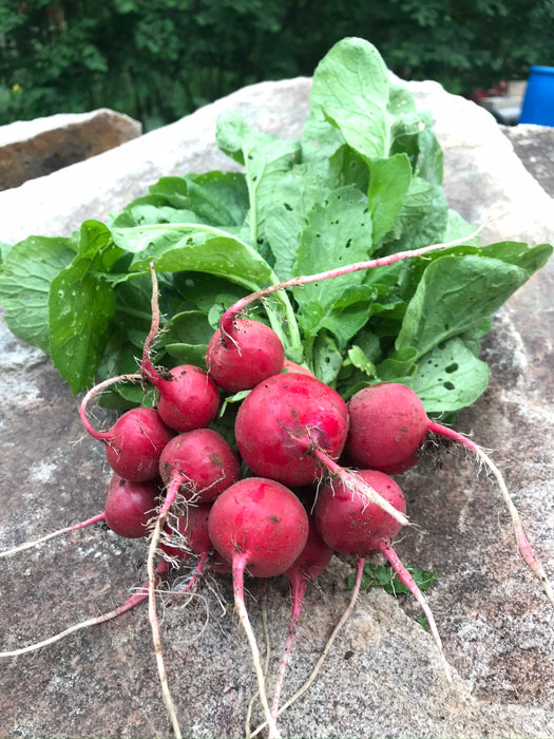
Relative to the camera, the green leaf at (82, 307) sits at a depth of 17.6 in.
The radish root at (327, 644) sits 15.2 in from the camera.
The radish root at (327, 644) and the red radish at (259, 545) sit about 2.2 in from each other.
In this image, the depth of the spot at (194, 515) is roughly 15.4 in.
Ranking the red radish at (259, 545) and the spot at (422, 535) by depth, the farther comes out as the spot at (422, 535).
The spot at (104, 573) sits 16.5 in from the camera.
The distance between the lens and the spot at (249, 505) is 14.5 in.
